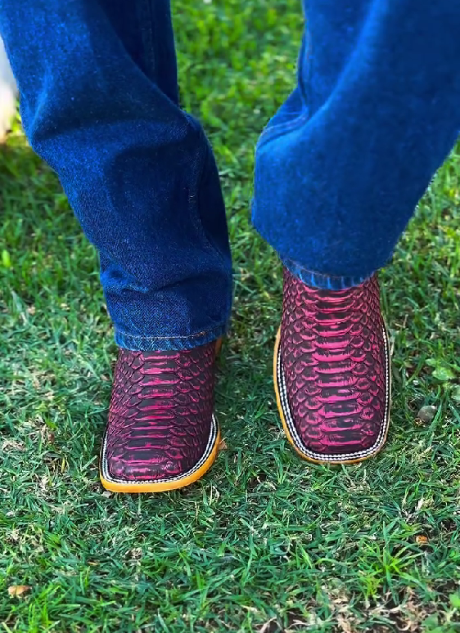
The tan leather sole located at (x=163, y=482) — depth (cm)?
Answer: 108.2 cm, roughly.
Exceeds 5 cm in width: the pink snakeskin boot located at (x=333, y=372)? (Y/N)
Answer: Y.
